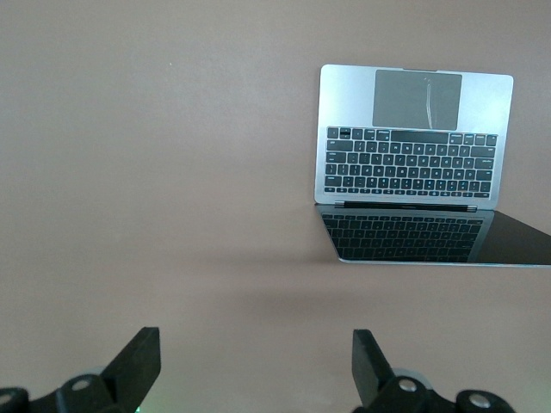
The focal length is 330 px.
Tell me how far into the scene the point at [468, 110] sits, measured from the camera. 515 mm
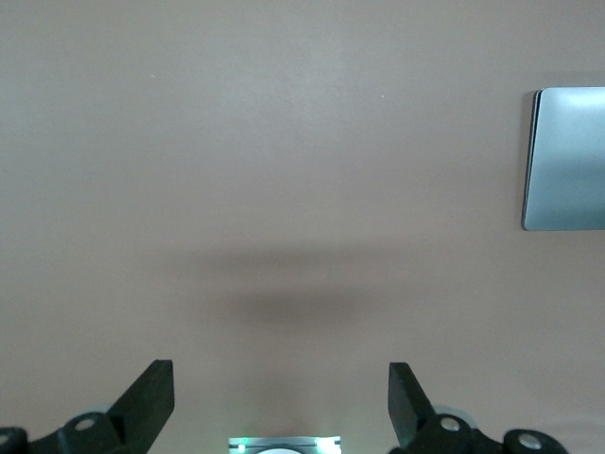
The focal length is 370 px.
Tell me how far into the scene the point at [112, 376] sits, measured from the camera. 606 mm
